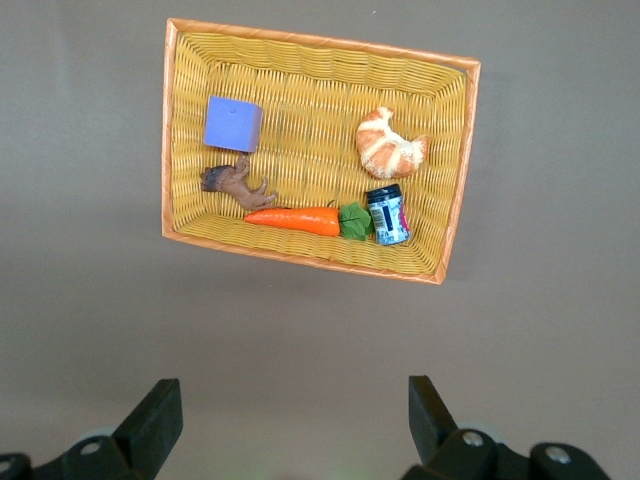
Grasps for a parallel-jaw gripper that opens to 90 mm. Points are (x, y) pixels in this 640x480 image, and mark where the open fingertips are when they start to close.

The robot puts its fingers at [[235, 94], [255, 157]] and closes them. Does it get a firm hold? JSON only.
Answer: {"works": true}

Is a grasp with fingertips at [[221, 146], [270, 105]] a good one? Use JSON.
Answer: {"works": false, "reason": "finger_hits_object"}

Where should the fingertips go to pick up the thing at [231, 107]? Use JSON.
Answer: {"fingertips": [[232, 156], [238, 95]]}

